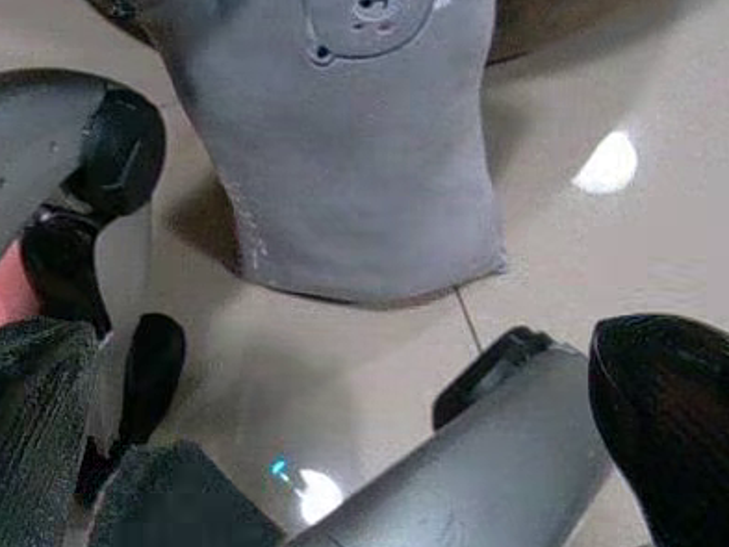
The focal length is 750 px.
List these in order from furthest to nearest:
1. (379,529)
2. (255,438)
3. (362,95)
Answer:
1. (255,438)
2. (362,95)
3. (379,529)

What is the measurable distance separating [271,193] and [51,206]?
175 mm

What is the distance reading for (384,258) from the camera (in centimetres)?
65.0

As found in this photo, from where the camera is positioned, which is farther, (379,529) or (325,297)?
(325,297)

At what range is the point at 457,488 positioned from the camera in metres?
0.25

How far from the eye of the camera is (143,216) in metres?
0.53

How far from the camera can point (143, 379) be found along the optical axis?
26.10 inches

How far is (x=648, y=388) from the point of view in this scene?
9.1 cm

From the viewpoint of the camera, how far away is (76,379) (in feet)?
0.31

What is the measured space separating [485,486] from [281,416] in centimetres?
45.5

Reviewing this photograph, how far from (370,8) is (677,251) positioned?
1.387ft

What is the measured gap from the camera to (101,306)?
1.719 ft

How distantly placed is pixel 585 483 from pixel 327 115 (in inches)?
12.23

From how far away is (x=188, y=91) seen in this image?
20.40 inches

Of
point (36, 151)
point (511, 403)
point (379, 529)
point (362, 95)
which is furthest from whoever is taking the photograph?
point (362, 95)

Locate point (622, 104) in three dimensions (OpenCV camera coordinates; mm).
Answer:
(254, -168, 780)

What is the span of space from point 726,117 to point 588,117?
131 millimetres

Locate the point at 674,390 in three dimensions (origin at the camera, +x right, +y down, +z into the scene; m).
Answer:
(0.033, 0.013, 0.086)

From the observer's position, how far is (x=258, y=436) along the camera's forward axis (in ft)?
2.23

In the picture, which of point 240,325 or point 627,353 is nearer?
point 627,353

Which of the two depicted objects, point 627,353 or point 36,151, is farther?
point 36,151

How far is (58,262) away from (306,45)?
22.0 cm

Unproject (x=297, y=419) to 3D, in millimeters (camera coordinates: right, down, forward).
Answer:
(-63, 135, 685)
